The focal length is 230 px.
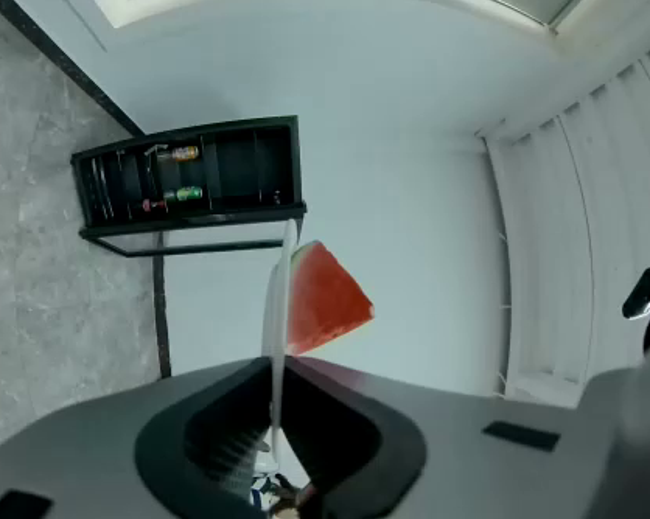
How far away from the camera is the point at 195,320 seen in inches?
48.63

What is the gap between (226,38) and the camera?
0.666 m

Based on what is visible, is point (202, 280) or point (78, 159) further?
point (202, 280)

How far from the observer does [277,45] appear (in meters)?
0.749

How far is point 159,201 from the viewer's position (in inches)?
36.39

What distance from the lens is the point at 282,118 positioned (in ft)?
2.594

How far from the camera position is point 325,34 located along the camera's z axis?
0.727 m

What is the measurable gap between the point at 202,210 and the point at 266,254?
48.0cm

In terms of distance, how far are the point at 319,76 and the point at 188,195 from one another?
84.9cm

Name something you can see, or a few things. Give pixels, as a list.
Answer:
- plate (279, 313)
- watermelon (324, 297)

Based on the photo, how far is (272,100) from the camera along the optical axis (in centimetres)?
105.3

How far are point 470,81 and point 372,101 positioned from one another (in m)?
0.533

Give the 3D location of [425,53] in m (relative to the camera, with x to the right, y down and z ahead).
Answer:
(0.495, -0.896, 0.829)

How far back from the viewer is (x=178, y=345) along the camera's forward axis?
3.990 ft

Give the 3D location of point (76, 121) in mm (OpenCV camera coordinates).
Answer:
(-1140, -661, 615)

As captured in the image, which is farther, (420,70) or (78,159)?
(420,70)

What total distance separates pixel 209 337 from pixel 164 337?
12.37 inches

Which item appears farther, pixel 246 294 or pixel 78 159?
pixel 246 294
